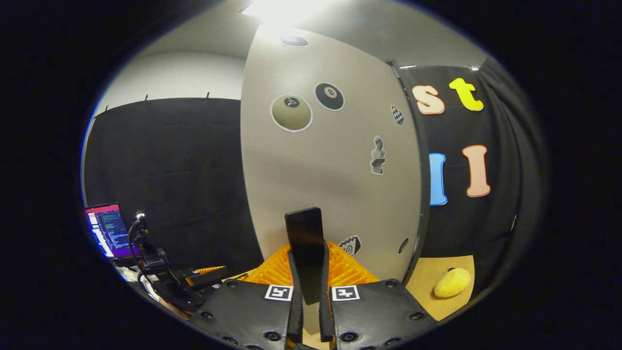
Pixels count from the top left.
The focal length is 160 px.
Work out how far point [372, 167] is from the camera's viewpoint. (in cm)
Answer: 20 centimetres
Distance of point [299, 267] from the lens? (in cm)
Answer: 12 centimetres
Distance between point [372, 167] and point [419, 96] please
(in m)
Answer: 0.87 metres
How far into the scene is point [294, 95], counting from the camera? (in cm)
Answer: 14 centimetres
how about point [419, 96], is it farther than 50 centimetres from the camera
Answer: yes
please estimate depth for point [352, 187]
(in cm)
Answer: 18 centimetres
